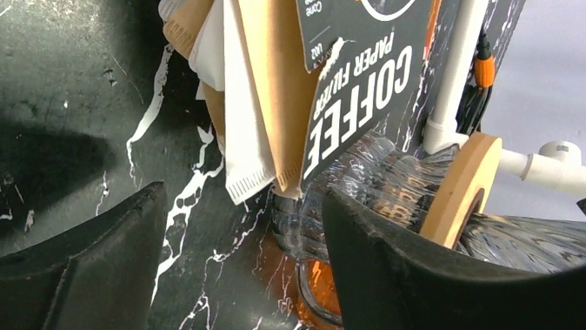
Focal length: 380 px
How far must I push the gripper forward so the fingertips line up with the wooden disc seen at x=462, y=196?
0.4 in

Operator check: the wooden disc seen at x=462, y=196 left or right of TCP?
right

